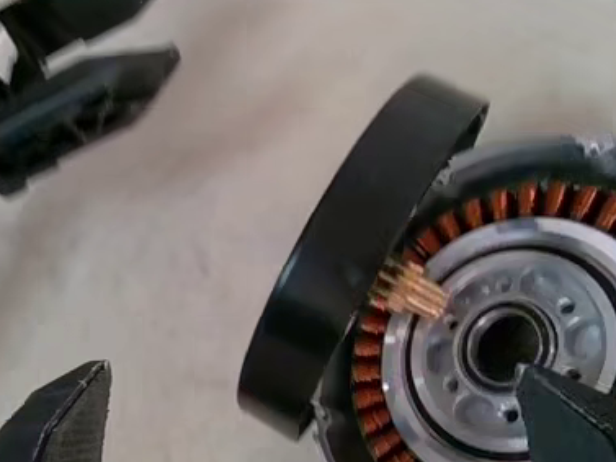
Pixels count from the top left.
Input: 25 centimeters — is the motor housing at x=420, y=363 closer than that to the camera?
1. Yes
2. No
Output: 1
